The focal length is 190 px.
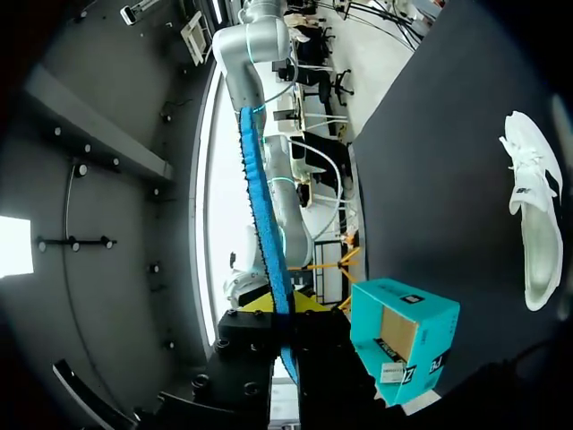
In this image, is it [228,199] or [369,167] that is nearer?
[369,167]

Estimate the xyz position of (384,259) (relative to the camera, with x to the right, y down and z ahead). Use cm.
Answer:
(40.7, 16.1, 68.3)

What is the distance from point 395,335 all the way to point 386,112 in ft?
2.751

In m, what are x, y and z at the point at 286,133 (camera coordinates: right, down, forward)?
(0.028, -1.646, 3.369)

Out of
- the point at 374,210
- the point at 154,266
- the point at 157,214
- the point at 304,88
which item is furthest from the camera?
the point at 304,88

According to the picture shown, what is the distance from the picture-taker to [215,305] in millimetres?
3119

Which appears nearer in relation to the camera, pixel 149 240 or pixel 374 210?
pixel 374 210

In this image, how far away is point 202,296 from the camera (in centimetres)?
268.6

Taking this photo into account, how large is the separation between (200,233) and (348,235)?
2.237 metres

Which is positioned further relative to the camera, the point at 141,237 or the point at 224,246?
the point at 224,246

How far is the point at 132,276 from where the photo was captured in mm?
2012

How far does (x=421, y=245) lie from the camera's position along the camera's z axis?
17.89 inches

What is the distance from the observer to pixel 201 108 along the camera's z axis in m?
3.038

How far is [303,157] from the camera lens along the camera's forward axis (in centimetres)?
205.3

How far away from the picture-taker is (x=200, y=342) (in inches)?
107.01

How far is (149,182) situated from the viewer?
2.512 metres

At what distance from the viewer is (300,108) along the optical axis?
2825 mm

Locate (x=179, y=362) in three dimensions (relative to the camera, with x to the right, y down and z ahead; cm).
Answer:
(-211.5, 286.8, 254.6)

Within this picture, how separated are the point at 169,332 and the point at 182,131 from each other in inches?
150.87

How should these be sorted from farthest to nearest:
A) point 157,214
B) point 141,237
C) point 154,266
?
point 157,214, point 154,266, point 141,237

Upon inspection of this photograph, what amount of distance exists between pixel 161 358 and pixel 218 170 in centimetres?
367.3

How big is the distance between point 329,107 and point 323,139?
184.2 cm

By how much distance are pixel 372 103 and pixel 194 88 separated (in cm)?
362.0
